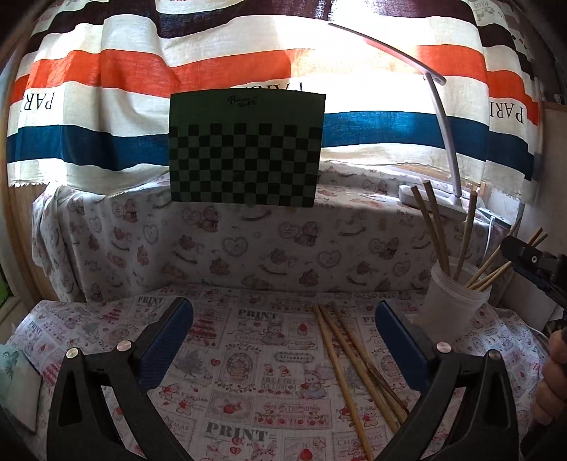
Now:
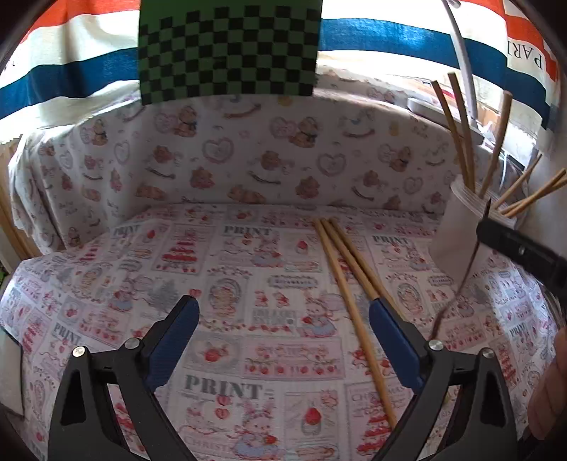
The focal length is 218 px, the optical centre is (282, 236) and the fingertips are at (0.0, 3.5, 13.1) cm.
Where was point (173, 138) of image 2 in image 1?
[197, 230]
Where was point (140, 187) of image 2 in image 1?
[165, 266]
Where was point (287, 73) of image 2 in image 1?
[293, 188]
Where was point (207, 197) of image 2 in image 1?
[223, 282]
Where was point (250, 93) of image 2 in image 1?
[262, 204]
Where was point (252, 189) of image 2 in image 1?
[262, 278]
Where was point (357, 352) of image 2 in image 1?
[343, 410]
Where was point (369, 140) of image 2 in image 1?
[361, 236]
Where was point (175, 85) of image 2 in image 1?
[202, 190]
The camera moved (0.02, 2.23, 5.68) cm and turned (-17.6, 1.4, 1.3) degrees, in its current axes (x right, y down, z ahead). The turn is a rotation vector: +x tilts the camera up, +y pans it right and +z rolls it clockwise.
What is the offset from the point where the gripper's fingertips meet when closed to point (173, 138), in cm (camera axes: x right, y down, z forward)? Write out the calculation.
Same point in image 1: (197, 230)
Lens distortion: too large to triangulate
Depth by eye ≈ 20.7 cm
Right of the camera ≈ -12.4 cm
Down from the camera ≈ -11.2 cm
From the fingertips = (right, down, depth) - fingertips = (-12.4, -11.2, 20.7) - (0.0, 3.5, 13.1) = (-12.4, -14.7, 7.6) cm
If I closed now, would that point be between the fingertips? no
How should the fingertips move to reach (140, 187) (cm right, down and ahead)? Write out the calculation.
Same point in image 1: (165, 266)
Lens distortion: too large to triangulate
Depth by eye ≈ 23.9 cm
Right of the camera ≈ -18.8 cm
Down from the camera ≈ -6.5 cm
From the fingertips = (right, down, depth) - fingertips = (-18.8, -6.5, 23.9) - (0.0, 3.5, 13.1) = (-18.8, -10.0, 10.8) cm
If I closed now, would that point be between the fingertips? no
